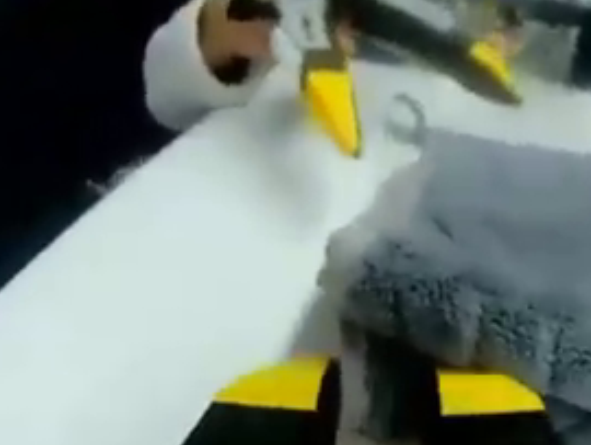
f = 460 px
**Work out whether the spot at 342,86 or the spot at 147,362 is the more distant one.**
the spot at 342,86

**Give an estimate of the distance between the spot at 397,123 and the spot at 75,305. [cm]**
approx. 28.6 centimeters

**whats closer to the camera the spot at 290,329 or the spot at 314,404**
the spot at 314,404

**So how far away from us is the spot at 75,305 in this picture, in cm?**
approx. 18.3 centimeters

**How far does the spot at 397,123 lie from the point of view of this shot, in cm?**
approx. 37.3 centimeters

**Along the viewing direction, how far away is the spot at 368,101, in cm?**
approx. 41.5 centimeters

